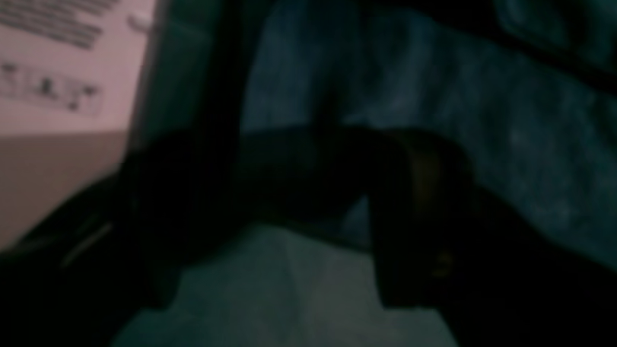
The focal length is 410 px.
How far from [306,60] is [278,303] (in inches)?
2.69

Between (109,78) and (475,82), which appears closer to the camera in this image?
(109,78)

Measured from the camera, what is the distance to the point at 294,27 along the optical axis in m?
0.116

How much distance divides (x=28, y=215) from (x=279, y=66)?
71mm

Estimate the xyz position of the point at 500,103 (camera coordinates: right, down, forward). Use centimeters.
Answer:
(6.2, -2.2, 13.7)

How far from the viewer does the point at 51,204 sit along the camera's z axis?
3.58 inches

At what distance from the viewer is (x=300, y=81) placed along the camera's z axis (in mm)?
116

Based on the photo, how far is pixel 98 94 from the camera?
0.093 metres

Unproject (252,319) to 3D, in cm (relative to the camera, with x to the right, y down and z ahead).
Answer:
(-1.6, 4.1, 11.3)

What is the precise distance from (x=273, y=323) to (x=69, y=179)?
0.212 ft

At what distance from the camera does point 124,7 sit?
9.4 cm

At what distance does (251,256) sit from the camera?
0.374 feet

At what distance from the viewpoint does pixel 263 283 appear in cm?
11.5

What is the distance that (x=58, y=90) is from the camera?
0.090m

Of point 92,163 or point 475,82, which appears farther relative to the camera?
point 475,82

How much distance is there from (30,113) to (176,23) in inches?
1.56

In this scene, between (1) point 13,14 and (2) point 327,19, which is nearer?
(1) point 13,14

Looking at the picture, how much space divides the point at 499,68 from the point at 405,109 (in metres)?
0.037

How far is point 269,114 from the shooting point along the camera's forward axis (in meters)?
0.113

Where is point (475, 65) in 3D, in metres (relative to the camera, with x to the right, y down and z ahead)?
(0.052, -0.034, 0.134)

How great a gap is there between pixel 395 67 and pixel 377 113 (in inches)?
0.58
